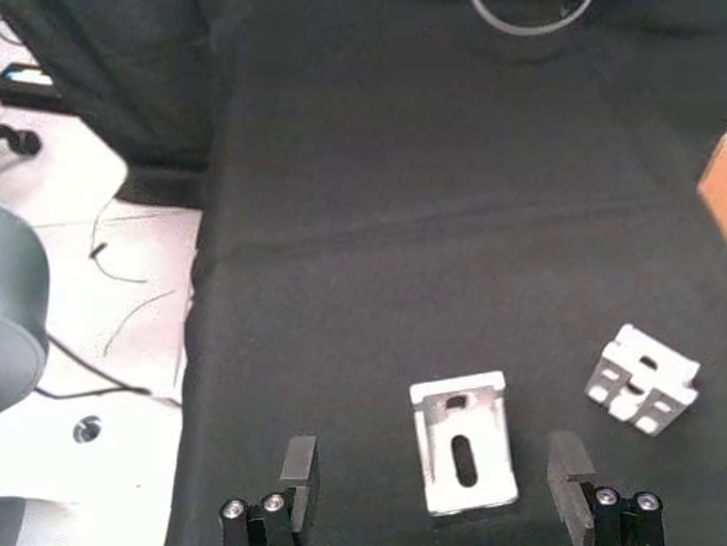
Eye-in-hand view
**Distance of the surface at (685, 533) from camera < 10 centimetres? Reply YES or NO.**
NO

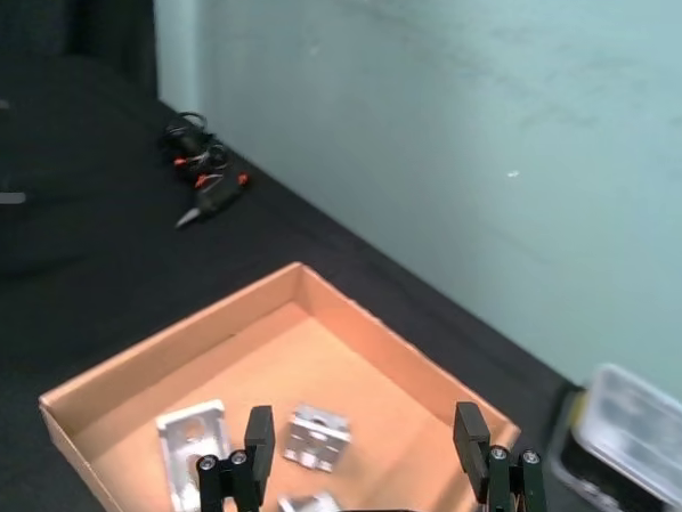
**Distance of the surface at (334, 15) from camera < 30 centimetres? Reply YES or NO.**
NO

